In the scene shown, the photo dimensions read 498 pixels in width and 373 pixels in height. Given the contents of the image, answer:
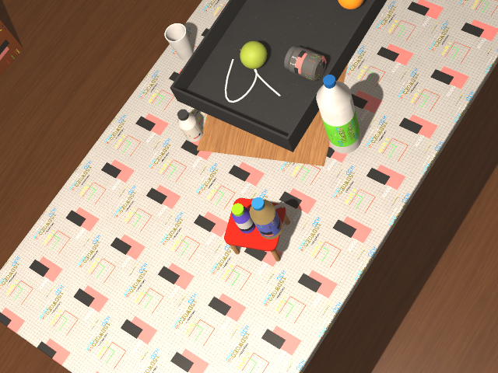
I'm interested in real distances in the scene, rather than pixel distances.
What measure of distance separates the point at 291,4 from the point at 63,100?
1212 mm

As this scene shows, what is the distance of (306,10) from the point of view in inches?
103.54

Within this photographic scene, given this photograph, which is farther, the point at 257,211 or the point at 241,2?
the point at 241,2

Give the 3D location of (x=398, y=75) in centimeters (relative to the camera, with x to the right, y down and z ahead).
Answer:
(41.8, -30.9, 247.0)

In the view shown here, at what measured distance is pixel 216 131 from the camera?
8.288 ft

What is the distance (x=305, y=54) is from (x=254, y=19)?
0.269 metres

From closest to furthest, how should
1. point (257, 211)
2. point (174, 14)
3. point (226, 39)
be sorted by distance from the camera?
point (257, 211)
point (226, 39)
point (174, 14)

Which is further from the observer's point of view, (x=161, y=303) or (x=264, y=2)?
(x=264, y=2)

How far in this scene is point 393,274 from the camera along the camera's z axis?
9.454 feet

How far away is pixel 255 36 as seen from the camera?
2.633 meters

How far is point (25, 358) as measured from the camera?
3.051 m

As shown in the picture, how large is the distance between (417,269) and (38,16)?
1.916 metres

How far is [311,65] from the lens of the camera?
2.459 metres

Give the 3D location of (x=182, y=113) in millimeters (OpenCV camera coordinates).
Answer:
(-183, -202, 2436)

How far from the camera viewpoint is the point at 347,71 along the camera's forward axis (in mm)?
2513

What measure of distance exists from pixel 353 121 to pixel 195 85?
548 mm

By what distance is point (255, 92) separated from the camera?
2.549 m
